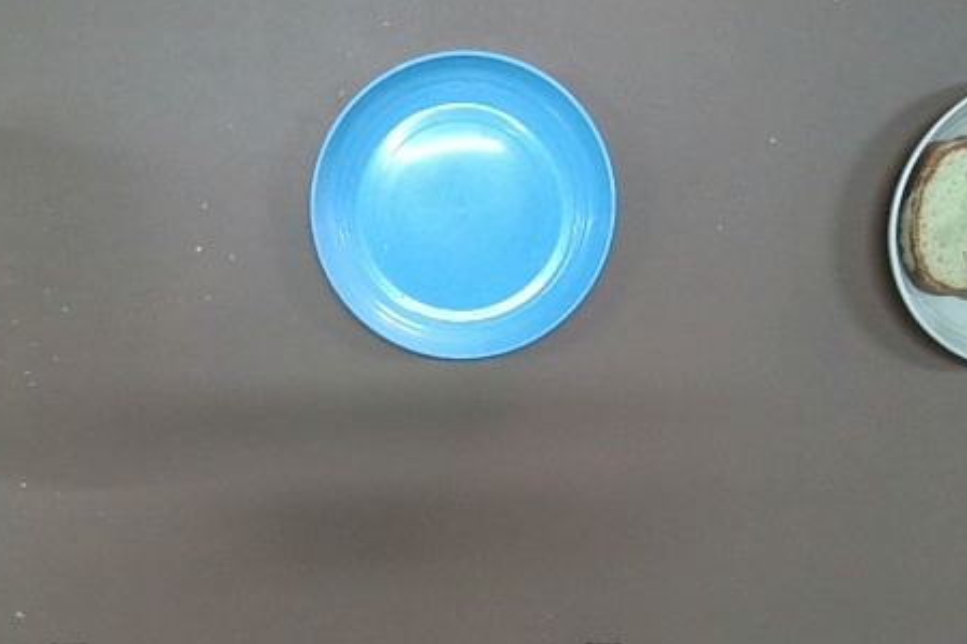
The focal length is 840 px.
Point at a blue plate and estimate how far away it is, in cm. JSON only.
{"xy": [465, 185], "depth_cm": 55.8}
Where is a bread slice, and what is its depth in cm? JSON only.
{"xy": [948, 250], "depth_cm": 55.3}
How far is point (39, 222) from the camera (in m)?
0.569
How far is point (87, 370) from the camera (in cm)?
58.6
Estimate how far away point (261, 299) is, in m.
0.579
